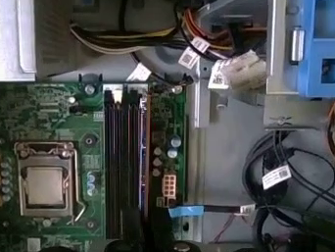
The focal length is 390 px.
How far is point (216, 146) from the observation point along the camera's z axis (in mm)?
354

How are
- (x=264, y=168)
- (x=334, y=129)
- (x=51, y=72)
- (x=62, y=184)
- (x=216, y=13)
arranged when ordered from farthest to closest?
(x=264, y=168) → (x=62, y=184) → (x=334, y=129) → (x=216, y=13) → (x=51, y=72)

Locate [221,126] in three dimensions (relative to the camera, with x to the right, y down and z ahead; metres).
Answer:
(0.047, 0.000, 0.351)

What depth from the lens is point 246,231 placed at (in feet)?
1.208

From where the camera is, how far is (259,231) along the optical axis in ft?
1.036

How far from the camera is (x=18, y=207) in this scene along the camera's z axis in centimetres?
32.5

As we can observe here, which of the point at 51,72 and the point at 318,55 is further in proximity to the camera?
the point at 51,72

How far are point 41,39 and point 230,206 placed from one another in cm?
22.4

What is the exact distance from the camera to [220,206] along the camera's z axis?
339 mm

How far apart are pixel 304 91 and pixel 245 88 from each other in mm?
40

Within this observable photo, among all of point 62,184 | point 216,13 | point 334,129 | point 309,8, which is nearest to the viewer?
point 309,8

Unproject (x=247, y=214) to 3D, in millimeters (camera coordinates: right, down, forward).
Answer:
(65, 73, 331)

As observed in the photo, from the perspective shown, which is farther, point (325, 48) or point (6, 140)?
point (6, 140)

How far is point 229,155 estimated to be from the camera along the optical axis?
0.358 metres

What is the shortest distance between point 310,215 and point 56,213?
0.736ft

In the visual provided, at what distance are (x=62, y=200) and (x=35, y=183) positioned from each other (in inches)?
1.10

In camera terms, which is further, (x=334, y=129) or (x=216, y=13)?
(x=334, y=129)

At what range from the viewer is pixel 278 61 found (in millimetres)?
178

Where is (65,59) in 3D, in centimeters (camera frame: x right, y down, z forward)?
(-7.2, -4.7, 26.6)

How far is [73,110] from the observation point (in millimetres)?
312

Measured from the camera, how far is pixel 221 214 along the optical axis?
1.193ft

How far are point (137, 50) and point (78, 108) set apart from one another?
2.70 inches

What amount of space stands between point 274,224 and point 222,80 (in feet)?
0.601
